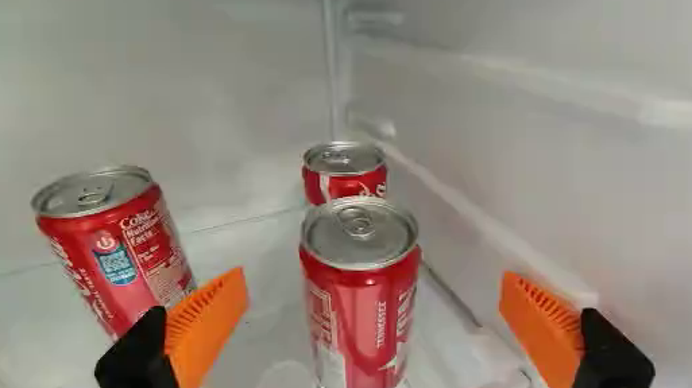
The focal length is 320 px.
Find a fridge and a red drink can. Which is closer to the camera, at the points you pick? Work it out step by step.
Fridge: at (557, 45), depth ≈ 13.2 cm
Red drink can: at (341, 169), depth ≈ 20.5 cm
Comparison: 13.2 < 20.5
Closer to the camera: fridge
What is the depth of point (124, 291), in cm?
17.9
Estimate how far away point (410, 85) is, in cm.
23.0
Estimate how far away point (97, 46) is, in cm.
24.5
